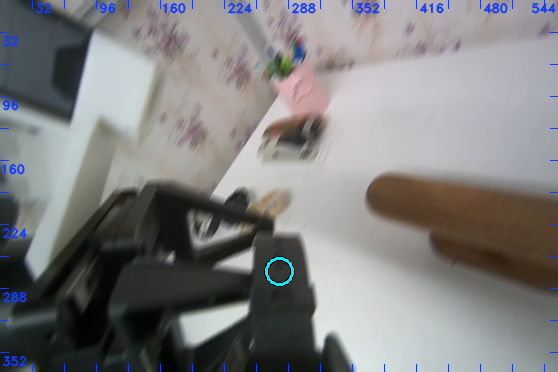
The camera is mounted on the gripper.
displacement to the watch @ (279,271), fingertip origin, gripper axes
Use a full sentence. The hand-frame displacement from the fingertips to the watch @ (279,271) is 0.1 inches to the left, 0.8 inches up and 0.7 inches forward.
